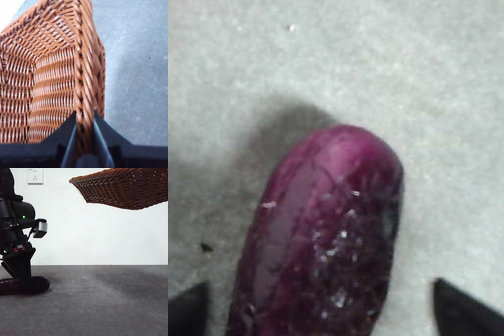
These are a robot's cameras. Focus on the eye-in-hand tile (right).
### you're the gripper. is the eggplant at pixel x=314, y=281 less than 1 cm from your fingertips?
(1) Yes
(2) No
(2) No

